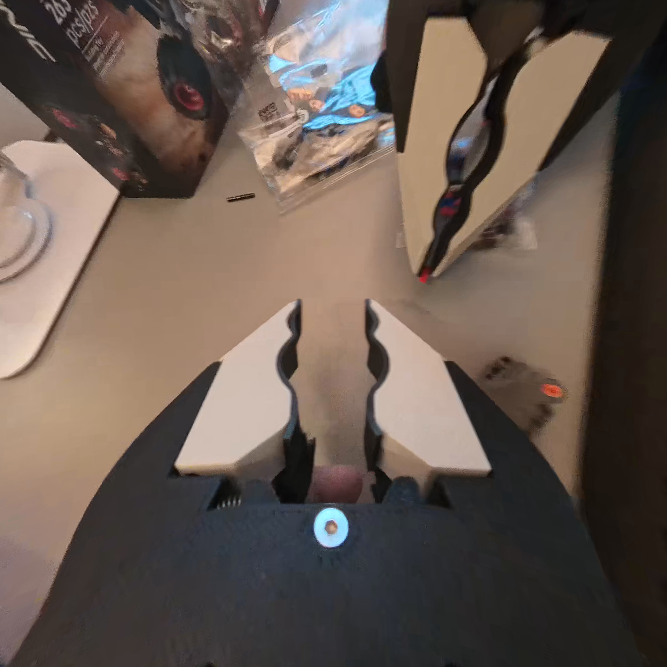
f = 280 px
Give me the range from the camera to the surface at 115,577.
~4.7 centimetres
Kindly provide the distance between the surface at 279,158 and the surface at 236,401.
~23.4 centimetres
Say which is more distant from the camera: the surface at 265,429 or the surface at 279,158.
the surface at 279,158
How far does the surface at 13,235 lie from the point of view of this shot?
~24.5 centimetres
